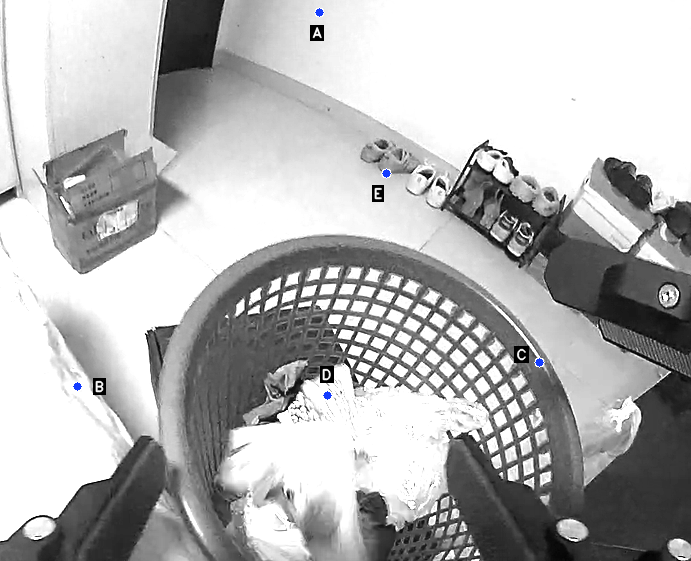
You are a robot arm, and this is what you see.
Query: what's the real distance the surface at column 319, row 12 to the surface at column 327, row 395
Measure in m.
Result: I get 2.021 meters.
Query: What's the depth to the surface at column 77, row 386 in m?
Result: Looks like 0.141 meters.
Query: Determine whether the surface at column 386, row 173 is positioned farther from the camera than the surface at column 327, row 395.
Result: yes
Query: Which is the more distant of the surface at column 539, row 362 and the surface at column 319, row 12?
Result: That's the surface at column 319, row 12.
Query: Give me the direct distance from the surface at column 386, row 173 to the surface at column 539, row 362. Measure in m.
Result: I'd say 1.596 meters.
